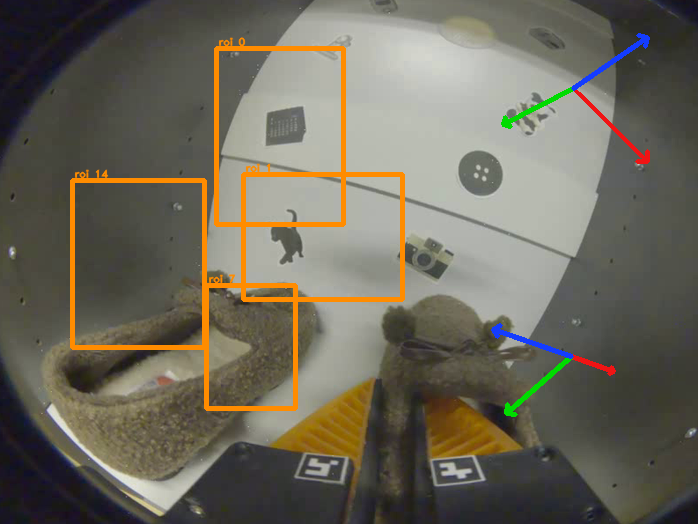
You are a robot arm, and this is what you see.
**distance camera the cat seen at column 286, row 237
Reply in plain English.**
Estimated at 0.249 metres.

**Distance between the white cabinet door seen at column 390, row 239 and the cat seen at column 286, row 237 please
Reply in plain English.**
I get 0.090 metres.

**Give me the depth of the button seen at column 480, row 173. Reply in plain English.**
It's about 0.208 metres away.

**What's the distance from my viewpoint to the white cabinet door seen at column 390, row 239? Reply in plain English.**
I'd say 0.232 metres.

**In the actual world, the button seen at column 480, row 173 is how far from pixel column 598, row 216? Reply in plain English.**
About 0.119 metres apart.

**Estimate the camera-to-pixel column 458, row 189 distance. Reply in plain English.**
Somewhere near 0.214 metres.

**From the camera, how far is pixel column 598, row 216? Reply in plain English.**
Pixel column 598, row 216 sits about 0.179 metres away.

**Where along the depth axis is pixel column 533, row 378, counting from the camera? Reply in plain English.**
Maybe 0.196 metres.

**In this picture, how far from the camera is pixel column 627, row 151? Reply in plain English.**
0.142 metres.

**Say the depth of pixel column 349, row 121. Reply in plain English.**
Maybe 0.216 metres.

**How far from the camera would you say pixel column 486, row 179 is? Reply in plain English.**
It's roughly 0.207 metres from the lens.

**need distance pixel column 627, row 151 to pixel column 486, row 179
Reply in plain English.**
About 0.145 metres, straight-line.

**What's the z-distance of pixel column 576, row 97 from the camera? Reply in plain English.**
Looks like 0.167 metres.

